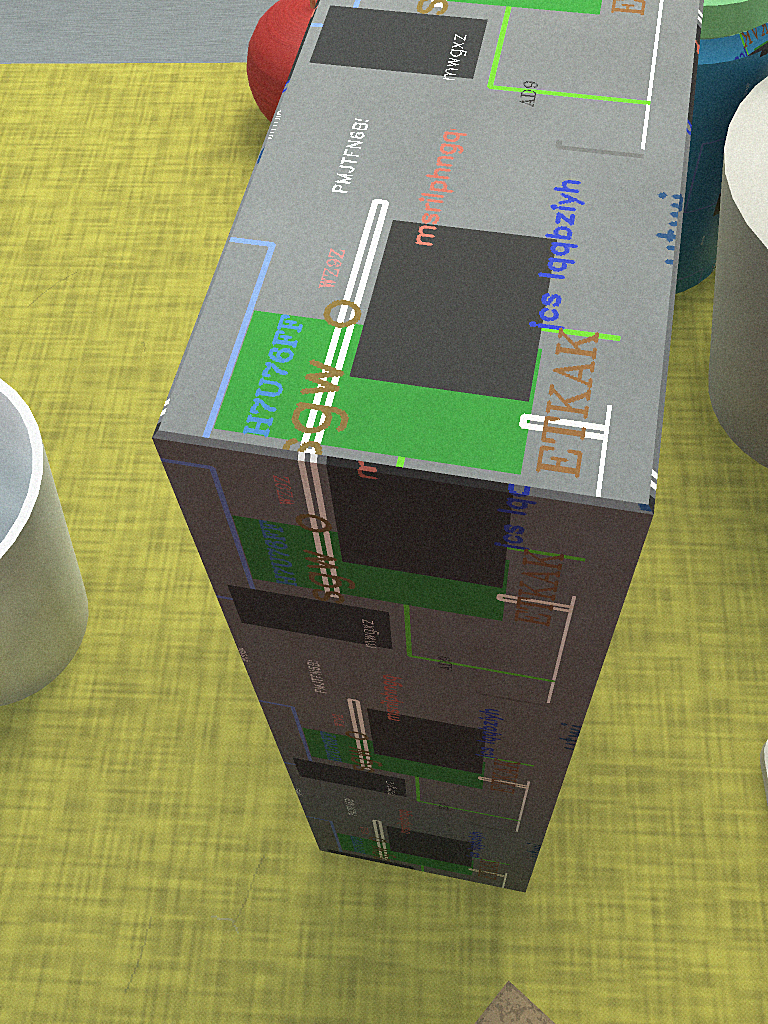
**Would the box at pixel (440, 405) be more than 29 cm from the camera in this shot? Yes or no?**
No

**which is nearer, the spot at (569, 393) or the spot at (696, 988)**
The spot at (569, 393)

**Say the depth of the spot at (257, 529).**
15.4 cm

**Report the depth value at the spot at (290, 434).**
13.7 cm

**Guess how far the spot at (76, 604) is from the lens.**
35.5 cm

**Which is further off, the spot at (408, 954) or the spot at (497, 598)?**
The spot at (408, 954)

